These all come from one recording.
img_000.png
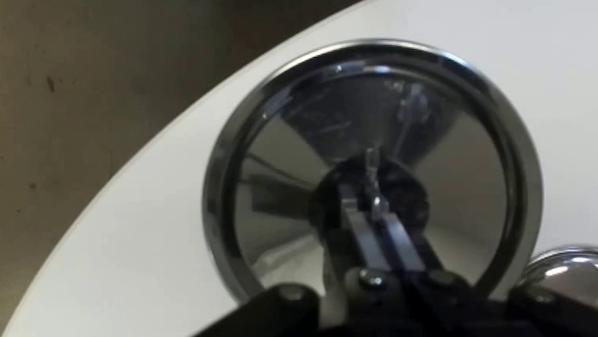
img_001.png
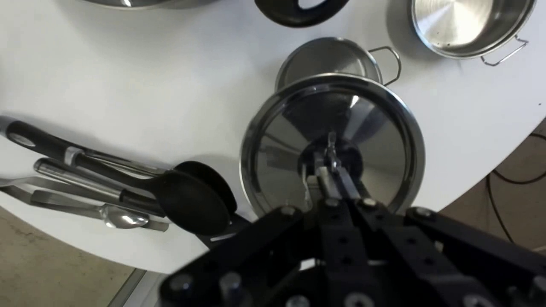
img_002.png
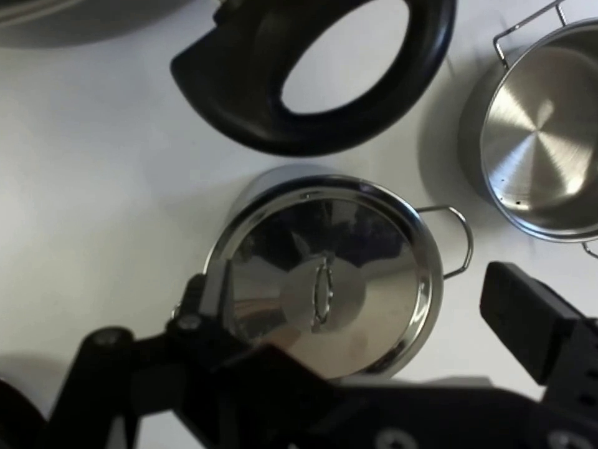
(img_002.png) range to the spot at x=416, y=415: 88 mm.
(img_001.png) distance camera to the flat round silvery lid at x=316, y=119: 189 mm.
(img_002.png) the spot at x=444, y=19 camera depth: 124 mm.
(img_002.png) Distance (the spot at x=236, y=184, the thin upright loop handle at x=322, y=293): 85 mm.
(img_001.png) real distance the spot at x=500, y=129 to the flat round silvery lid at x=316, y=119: 271 mm.
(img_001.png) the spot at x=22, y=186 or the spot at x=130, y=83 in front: The spot at x=130, y=83.
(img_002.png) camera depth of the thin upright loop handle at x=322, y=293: 186 mm.
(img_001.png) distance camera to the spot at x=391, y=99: 183 mm.
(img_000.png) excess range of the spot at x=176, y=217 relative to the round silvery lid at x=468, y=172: 137 mm.
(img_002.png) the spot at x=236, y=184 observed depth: 240 mm.
